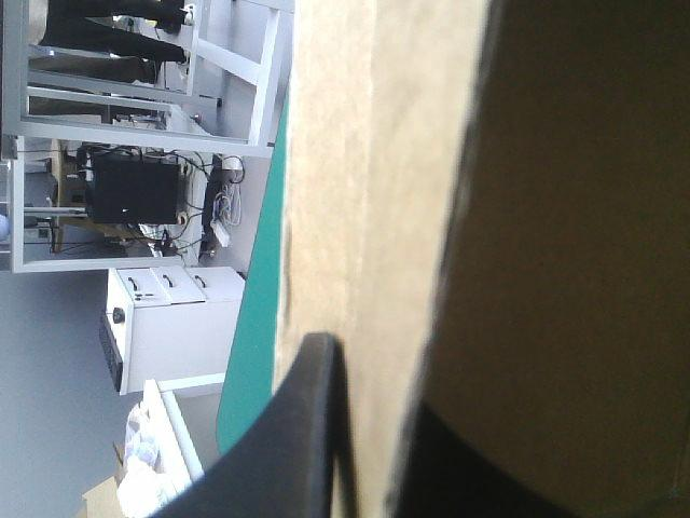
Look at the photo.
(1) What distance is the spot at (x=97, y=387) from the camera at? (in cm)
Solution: 252.9 cm
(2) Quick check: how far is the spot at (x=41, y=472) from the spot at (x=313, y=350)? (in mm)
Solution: 2435 mm
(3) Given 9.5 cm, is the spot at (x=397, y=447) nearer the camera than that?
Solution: yes
